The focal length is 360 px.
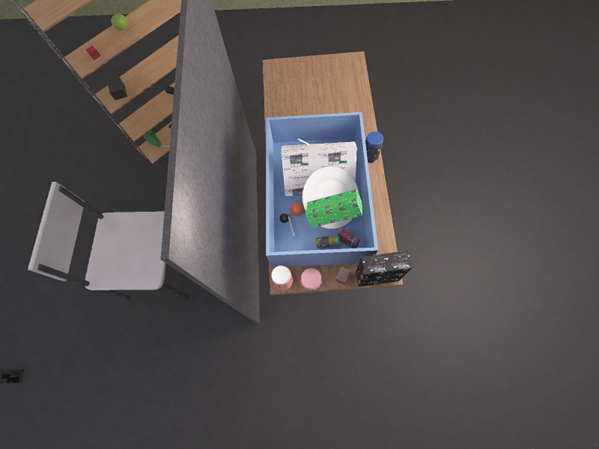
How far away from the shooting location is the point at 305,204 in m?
1.42

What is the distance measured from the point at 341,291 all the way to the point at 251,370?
72.0cm

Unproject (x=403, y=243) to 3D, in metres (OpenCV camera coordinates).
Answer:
(0.687, 0.126, 2.383)

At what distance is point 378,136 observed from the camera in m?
1.49

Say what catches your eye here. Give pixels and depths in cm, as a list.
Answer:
- bottle (327, 242): 142.5 cm
- jar (374, 146): 148.7 cm
- block (342, 275): 139.0 cm
- box (382, 268): 122.0 cm

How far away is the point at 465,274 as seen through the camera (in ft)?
7.52

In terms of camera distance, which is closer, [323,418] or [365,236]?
[365,236]

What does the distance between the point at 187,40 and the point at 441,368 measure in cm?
207.6

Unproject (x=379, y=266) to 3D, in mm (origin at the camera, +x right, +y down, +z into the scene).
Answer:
(269, 143, 1222)

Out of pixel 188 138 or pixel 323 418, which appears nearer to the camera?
pixel 188 138

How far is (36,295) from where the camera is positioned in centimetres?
237.4

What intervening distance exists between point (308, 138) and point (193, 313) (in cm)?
134.6

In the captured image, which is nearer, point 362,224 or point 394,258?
point 394,258

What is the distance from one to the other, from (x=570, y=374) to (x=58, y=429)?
2946mm

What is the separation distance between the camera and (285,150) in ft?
4.66

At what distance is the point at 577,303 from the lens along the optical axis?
2196 millimetres

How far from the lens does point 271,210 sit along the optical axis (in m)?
1.45

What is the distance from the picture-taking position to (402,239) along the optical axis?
7.856 ft
